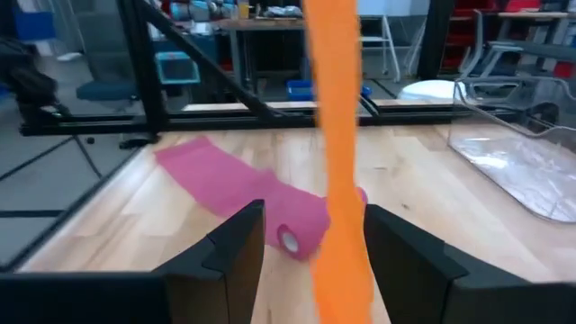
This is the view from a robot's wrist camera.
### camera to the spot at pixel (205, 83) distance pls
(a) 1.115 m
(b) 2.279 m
b

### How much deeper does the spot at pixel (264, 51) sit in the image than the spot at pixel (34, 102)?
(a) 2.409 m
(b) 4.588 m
a

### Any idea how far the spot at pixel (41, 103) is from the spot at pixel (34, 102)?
0.011 m

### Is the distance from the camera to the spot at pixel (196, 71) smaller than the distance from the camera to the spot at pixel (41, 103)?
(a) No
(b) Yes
a

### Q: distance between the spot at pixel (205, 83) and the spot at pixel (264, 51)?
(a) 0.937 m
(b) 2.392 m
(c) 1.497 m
a

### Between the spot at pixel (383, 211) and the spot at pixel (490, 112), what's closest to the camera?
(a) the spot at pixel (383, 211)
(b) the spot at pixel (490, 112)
a

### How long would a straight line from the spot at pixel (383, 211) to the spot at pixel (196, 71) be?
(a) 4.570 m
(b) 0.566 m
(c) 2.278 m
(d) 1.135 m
c

